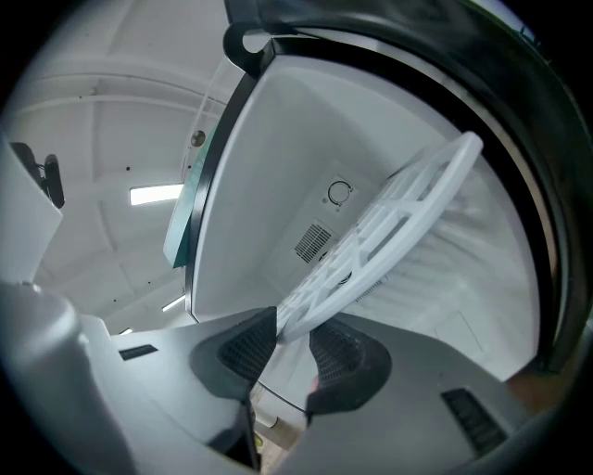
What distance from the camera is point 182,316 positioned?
345.4cm

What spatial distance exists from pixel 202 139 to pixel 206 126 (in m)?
0.775

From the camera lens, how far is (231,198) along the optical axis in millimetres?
125

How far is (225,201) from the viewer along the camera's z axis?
0.399 feet

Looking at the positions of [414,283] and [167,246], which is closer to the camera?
[167,246]

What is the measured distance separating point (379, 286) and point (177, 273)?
4.913m

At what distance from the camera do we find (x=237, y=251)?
20.3 centimetres

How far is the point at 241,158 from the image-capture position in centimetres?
10.2

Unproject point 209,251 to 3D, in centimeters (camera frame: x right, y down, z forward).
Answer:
(-9.8, 1.7, 15.0)

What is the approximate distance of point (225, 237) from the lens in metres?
0.157

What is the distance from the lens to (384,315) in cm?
27.3

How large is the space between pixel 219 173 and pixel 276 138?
0.060m

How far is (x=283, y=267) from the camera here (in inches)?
13.78

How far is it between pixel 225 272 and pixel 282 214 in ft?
0.446

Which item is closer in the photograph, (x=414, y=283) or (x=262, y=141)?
(x=262, y=141)

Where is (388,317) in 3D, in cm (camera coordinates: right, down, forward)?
(22.6, 19.0, 26.8)

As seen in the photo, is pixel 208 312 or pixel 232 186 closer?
pixel 232 186

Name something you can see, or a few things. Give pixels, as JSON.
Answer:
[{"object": "shelf", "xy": [389, 224]}]
